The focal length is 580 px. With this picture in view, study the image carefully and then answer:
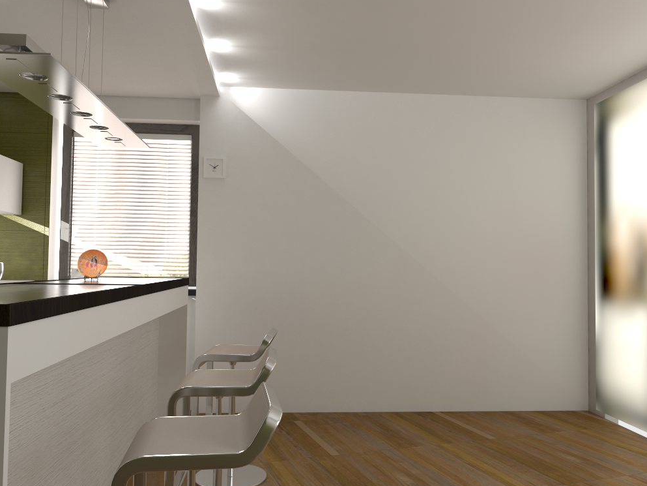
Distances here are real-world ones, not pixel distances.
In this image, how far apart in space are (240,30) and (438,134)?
2.08 metres

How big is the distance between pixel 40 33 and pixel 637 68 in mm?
4204

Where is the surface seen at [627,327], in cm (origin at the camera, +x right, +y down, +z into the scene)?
(237, 65, 452)

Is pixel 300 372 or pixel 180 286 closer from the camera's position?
pixel 180 286

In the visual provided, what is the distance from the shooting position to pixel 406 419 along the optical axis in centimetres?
471

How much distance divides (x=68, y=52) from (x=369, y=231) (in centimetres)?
267

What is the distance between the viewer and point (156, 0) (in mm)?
3134

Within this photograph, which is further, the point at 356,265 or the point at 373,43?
the point at 356,265

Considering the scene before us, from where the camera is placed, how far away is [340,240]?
4959 mm

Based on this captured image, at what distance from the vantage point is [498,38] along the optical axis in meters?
3.82

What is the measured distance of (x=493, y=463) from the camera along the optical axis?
3.67m

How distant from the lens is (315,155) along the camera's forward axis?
196 inches

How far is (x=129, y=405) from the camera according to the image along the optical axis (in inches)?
135

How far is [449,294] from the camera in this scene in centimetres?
502

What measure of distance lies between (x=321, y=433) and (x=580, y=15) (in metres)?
3.28

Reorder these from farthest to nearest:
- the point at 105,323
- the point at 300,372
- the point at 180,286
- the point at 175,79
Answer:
the point at 300,372 → the point at 175,79 → the point at 180,286 → the point at 105,323

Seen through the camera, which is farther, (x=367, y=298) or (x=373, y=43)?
(x=367, y=298)

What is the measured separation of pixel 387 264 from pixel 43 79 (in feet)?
10.6

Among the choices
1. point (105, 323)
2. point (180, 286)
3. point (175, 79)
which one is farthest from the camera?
point (175, 79)

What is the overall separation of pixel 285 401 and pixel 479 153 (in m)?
2.72

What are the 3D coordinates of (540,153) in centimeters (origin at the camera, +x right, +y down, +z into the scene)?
(192, -79, 514)

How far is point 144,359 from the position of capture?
12.6 ft

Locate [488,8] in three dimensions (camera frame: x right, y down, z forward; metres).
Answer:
(0.97, -1.37, 3.38)
